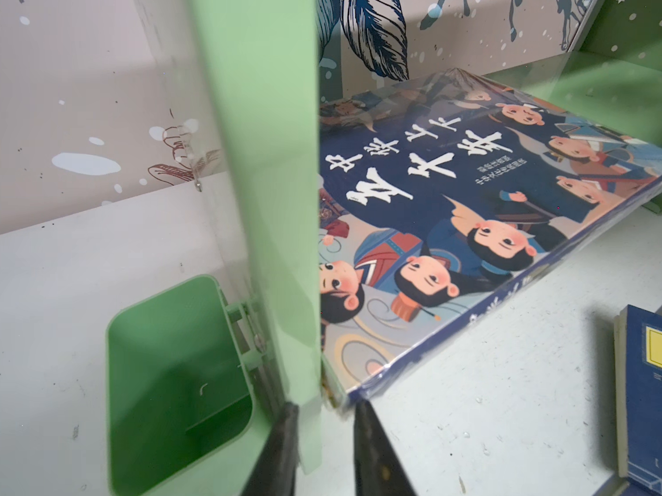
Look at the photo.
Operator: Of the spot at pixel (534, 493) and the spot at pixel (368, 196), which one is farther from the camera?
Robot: the spot at pixel (534, 493)
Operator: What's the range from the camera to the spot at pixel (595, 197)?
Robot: approx. 0.153m
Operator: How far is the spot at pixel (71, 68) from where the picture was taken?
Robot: approx. 0.306m
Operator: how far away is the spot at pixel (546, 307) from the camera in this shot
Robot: approx. 0.290m
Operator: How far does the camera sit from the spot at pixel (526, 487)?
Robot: approx. 0.201m
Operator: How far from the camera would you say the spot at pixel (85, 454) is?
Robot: approx. 0.209m
